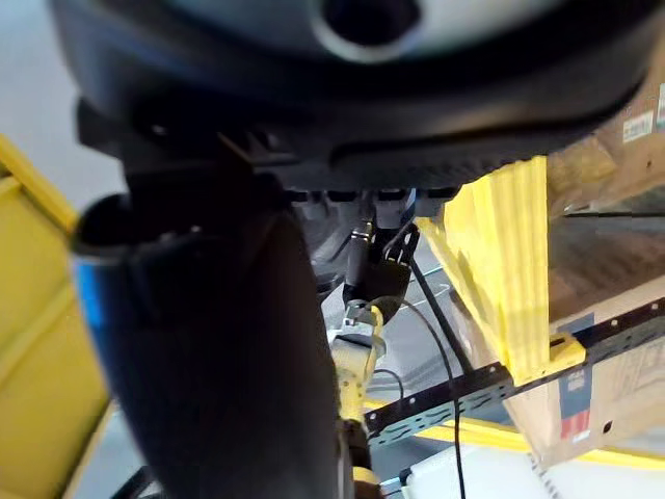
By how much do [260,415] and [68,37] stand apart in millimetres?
61

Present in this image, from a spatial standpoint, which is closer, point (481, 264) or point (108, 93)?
point (108, 93)

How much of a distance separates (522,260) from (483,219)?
0.160 ft

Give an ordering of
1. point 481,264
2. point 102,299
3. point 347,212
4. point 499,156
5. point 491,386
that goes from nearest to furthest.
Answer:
point 102,299 < point 499,156 < point 347,212 < point 481,264 < point 491,386

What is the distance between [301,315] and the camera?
54 mm

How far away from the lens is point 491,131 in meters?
0.06

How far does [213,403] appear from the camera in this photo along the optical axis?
0.05 meters

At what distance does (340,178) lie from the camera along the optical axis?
0.218ft

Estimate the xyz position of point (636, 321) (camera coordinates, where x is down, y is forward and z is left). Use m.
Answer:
(0.092, 0.429, -0.409)

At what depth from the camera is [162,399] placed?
44 millimetres

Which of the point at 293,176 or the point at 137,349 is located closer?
the point at 137,349

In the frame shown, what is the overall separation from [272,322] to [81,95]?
0.05 metres

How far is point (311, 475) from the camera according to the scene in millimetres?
60

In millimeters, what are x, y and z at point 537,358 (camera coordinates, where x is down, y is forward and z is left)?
(139, 425, -268)

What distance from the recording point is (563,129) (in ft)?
0.19

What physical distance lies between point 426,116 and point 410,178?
1.8 centimetres

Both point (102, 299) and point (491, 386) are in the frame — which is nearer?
point (102, 299)

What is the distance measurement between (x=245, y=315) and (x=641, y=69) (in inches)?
3.01

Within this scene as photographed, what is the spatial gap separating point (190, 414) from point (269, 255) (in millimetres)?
26

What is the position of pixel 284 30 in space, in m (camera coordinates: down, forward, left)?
(-0.030, 0.042, 0.007)

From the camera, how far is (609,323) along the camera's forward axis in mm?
439

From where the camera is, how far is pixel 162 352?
0.04 meters

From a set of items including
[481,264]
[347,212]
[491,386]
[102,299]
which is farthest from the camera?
[491,386]
